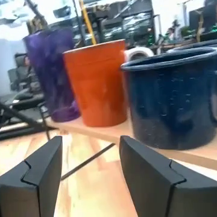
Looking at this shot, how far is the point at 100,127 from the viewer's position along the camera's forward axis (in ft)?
1.002

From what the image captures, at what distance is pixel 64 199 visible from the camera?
0.368m

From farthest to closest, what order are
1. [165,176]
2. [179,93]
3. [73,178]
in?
1. [73,178]
2. [179,93]
3. [165,176]

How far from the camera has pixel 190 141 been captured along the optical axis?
0.694 ft

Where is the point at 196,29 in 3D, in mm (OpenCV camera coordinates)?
(1571, -1446, 3849)

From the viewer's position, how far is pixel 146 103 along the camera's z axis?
0.679 feet

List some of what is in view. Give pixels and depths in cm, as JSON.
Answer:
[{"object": "navy mugs", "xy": [167, 96], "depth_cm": 19.7}]

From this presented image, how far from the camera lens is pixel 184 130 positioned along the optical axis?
0.208m

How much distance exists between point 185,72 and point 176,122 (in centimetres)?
4.9

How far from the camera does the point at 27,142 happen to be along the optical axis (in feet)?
2.207

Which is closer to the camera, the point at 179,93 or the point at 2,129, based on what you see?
the point at 179,93

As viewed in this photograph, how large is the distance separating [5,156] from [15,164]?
87mm

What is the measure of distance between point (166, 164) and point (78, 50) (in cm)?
22.1

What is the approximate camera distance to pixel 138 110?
217 mm

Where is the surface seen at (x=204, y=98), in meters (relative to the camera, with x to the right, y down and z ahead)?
(0.091, -0.010, 0.206)

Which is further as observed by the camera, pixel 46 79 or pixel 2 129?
pixel 2 129

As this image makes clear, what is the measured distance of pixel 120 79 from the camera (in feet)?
0.957

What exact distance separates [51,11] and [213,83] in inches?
165.57
